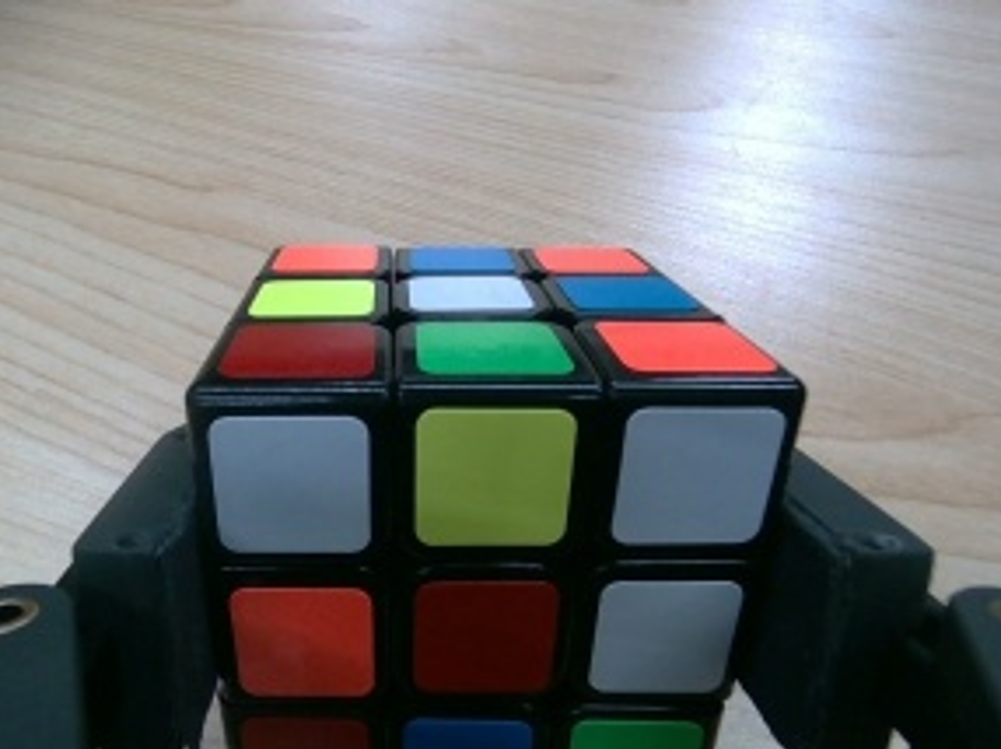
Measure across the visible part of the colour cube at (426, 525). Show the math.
Actual span ~ 5.4 cm
Opposite edges: (200, 518), (763, 536)
Apparent span = sqrt((763 - 200)**2 + (536 - 518)**2) = 563 px
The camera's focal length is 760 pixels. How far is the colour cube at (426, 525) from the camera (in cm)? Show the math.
Depth = focal length * actual span / apparent span = 760 * 5.4 / 563 = 7.3 cm
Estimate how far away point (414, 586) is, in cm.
7.4
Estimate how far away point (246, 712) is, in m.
0.08
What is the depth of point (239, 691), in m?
0.08
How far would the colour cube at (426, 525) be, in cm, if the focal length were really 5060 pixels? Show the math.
Depth = focal length * actual span / apparent span = 5060 * 5.4 / 563 = 48.5 cm
